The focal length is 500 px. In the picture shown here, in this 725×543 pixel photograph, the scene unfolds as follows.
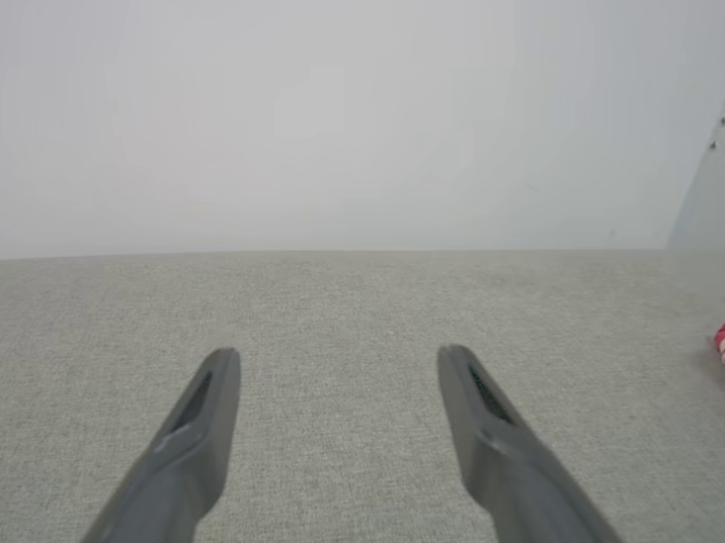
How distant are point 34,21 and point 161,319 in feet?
1.24

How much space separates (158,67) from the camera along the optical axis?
21.40 inches

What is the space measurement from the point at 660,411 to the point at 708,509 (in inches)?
2.53

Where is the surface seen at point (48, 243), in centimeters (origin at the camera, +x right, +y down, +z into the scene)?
(-39.1, -3.5, 60.0)

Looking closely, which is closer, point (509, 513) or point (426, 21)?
point (509, 513)

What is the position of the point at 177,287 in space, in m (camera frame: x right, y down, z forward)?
(-0.149, 0.013, 0.395)

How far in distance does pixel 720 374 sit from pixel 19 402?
0.44 meters

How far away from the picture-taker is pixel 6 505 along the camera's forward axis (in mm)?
214

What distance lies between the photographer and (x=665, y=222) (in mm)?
797

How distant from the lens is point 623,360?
1.109ft

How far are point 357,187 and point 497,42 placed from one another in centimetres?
24.2

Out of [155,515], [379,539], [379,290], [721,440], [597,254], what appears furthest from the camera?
[597,254]

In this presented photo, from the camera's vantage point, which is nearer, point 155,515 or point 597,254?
point 155,515

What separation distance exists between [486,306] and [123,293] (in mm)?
286

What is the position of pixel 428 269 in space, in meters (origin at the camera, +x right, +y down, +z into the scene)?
(0.059, -0.002, 0.448)

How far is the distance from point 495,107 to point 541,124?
73mm

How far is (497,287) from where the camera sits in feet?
1.38

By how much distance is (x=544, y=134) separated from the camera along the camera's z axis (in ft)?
2.24

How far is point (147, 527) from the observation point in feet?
0.21

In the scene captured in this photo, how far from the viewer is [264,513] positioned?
0.22 m

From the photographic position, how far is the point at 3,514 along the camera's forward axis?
0.688 feet

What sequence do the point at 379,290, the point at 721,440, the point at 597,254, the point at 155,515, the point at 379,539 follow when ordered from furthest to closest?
1. the point at 597,254
2. the point at 379,290
3. the point at 721,440
4. the point at 379,539
5. the point at 155,515

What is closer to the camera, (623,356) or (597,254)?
(623,356)
